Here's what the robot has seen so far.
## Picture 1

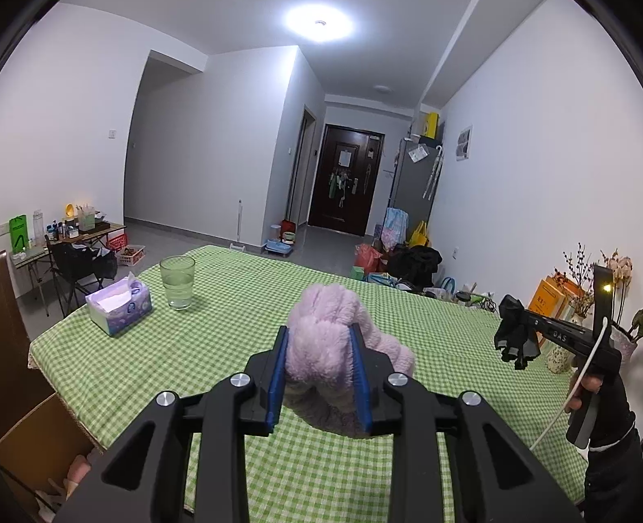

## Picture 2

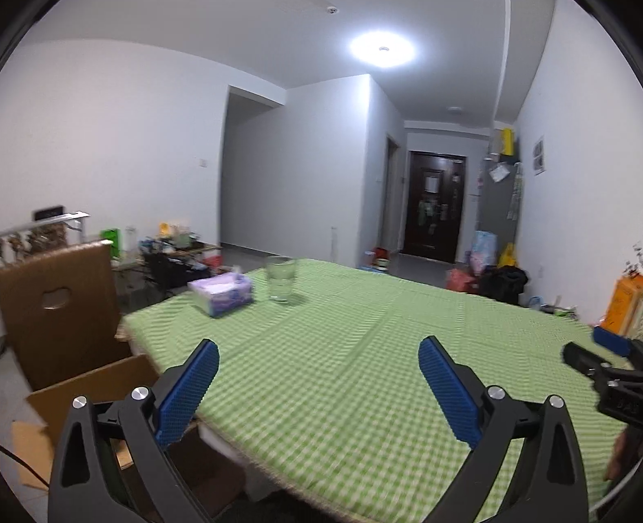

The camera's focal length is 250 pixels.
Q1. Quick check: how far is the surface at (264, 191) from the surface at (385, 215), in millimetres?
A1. 2007 mm

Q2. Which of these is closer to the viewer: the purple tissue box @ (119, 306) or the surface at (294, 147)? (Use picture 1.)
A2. the purple tissue box @ (119, 306)

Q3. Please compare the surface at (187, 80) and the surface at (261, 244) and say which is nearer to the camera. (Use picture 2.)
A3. the surface at (187, 80)

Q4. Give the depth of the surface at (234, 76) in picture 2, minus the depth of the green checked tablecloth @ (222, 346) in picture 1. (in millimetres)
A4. 2046 mm

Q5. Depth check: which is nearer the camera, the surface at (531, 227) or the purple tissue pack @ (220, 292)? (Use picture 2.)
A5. the purple tissue pack @ (220, 292)

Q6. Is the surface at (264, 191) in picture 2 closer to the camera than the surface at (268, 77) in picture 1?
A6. nope

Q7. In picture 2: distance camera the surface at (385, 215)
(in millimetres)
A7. 4049 mm

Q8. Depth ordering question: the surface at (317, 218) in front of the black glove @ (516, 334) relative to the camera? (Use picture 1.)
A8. nope

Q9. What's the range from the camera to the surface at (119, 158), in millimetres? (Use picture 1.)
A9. 1878 mm

